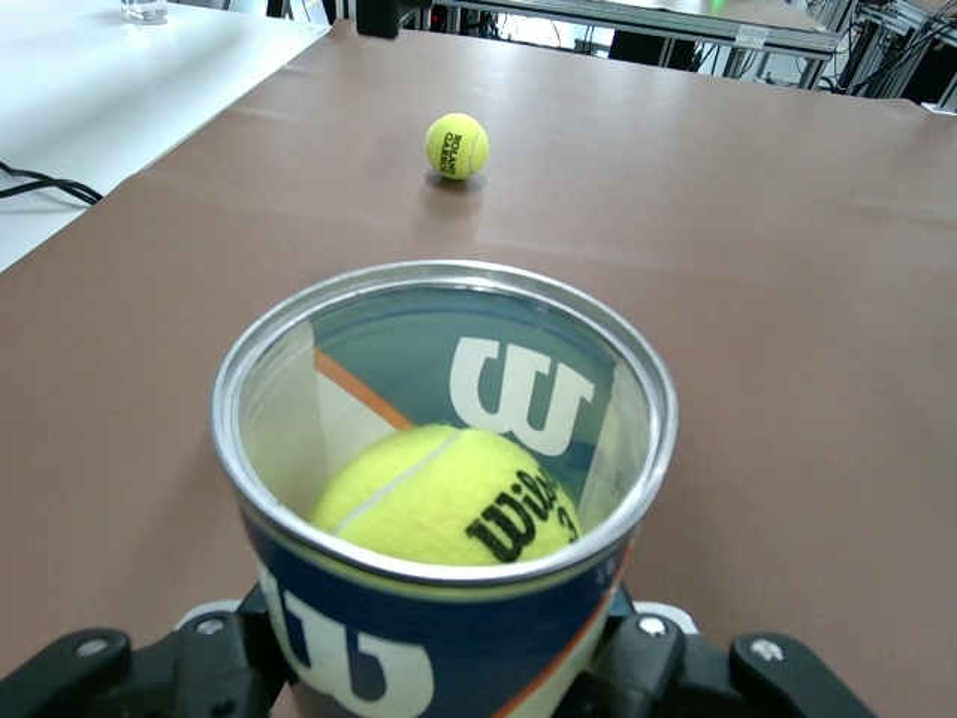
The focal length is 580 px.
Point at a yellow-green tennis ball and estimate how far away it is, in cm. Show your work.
Position in the image: (456, 141)
Endpoints: (456, 114), (456, 178)
Apparent size = 178 − 114 = 64 px
Actual size ≈ 6.6 cm
Distance from the camera = focal length × actual size ÷ apparent size = 580 × 6.6 ÷ 64 = 59.8 cm
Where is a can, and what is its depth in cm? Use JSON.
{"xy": [383, 350], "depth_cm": 14.2}
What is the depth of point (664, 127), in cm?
85.2
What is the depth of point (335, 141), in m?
0.691
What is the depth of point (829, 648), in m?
0.282
